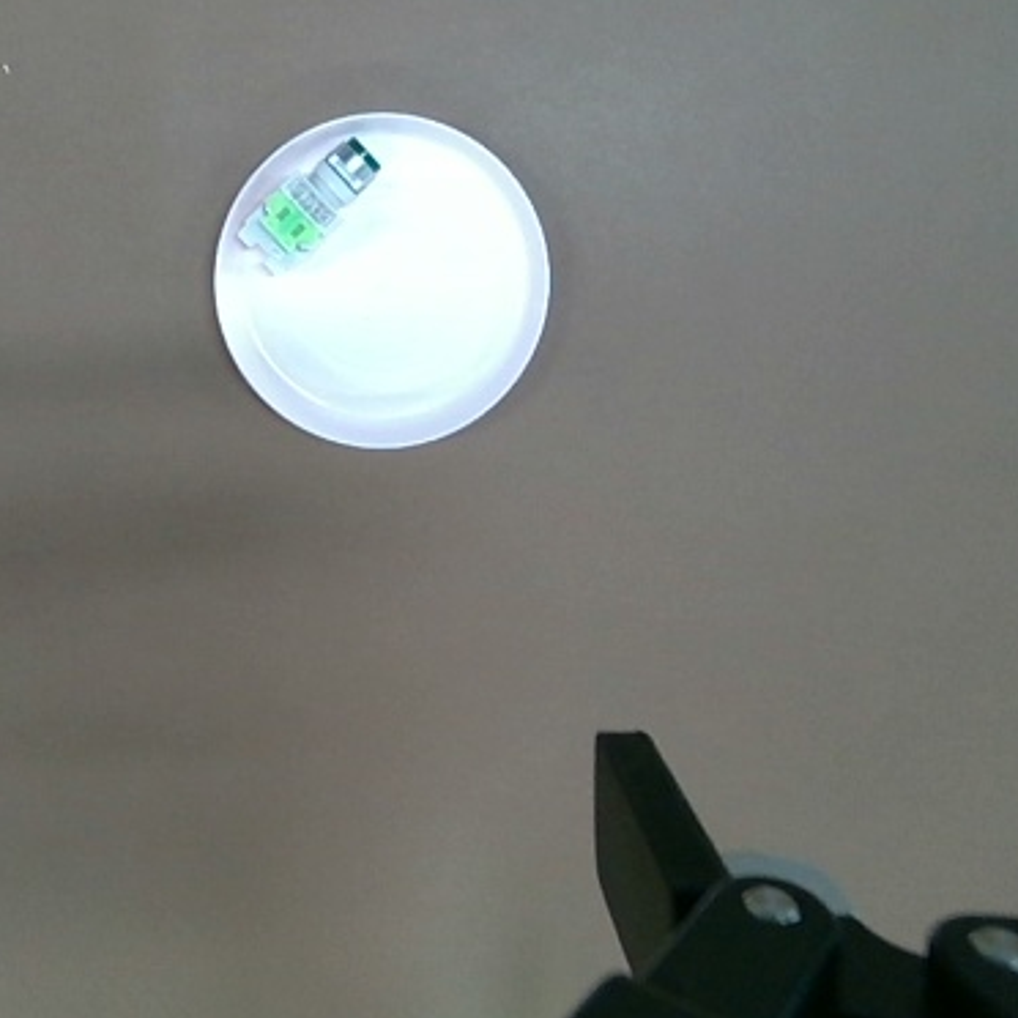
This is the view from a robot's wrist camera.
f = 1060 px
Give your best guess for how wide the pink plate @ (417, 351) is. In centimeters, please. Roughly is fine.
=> 19cm
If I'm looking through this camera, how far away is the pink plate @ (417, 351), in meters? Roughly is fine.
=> 0.60m
